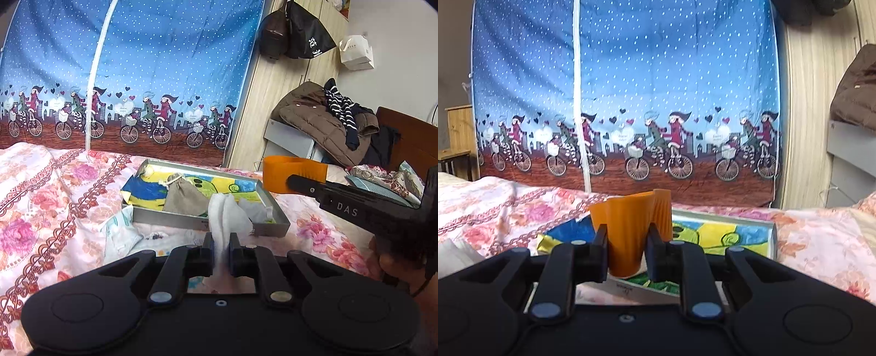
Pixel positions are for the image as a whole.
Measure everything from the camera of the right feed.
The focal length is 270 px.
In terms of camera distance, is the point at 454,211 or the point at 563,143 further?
the point at 563,143

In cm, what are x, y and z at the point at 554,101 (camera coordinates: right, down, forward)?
(-43.7, -33.0, 108.0)

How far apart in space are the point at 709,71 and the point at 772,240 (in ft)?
2.425

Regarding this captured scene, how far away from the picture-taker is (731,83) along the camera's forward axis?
3.180 ft

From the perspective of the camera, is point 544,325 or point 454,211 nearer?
point 544,325

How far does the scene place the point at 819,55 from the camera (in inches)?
33.92

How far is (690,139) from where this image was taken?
103.7 centimetres

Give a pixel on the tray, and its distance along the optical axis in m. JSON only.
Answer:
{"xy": [770, 234], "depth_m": 0.461}

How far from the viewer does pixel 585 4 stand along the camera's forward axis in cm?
95.0

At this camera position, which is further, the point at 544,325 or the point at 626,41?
the point at 626,41

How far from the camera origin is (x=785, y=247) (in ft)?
1.354

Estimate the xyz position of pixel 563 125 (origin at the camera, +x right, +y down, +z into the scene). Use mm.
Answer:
(-392, -224, 1096)

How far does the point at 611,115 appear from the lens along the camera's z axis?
105.1 cm

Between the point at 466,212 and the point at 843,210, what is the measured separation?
0.886 meters

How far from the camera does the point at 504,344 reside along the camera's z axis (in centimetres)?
4.1

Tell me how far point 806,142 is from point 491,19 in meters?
1.661

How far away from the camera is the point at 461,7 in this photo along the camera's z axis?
6.351 feet

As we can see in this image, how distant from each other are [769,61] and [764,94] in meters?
0.139
